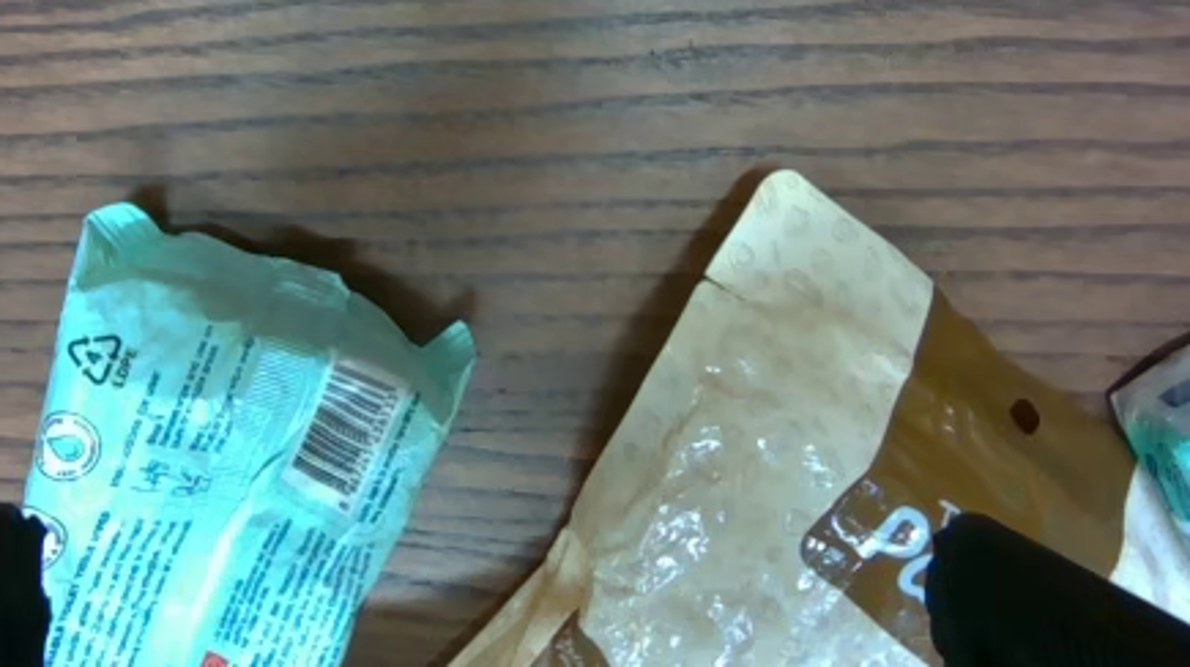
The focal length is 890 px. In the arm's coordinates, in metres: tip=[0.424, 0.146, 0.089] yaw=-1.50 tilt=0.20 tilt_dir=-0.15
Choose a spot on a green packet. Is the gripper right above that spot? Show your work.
Green packet: at (250, 403)
Where the gripper would land: (487, 295)
Offset right in the image ≈ -0.044 m
Offset up in the image ≈ -0.014 m
Image right, in the arm's axes = (cos(yaw), sin(yaw)) = (cos(-1.50), sin(-1.50)) = (0.071, -0.997)
Image up, in the arm's axes = (-sin(yaw), cos(yaw)) = (0.997, 0.071)
Move = offset right · image right + offset up · image up = -0.044 · (0.071, -0.997) + (-0.014) · (0.997, 0.071) = (-0.017, 0.043) m
Target = tip + move = (0.424, 0.146) + (-0.017, 0.043) = (0.407, 0.189) m
Length of the move = √((-0.017)² + 0.043²) = 0.046 m
Lined up (within 0.02 m)? 0.046 ≥ 0.02, so no
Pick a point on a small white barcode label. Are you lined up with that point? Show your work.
Small white barcode label: at (365, 395)
Where the gripper would land: (487, 295)
Offset right in the image ≈ -0.023 m
Offset up in the image ≈ -0.013 m
Image right, in the arm's axes = (cos(yaw), sin(yaw)) = (cos(-1.50), sin(-1.50)) = (0.071, -0.997)
Image up, in the arm's axes = (-sin(yaw), cos(yaw)) = (0.997, 0.071)
Move = offset right · image right + offset up · image up = -0.023 · (0.071, -0.997) + (-0.013) · (0.997, 0.071) = (-0.015, 0.022) m
Target = tip + move = (0.424, 0.146) + (-0.015, 0.022) = (0.409, 0.168) m
Length of the move = √((-0.015)² + 0.022²) = 0.027 m
Lined up (within 0.02 m)? 0.027 ≥ 0.02, so no
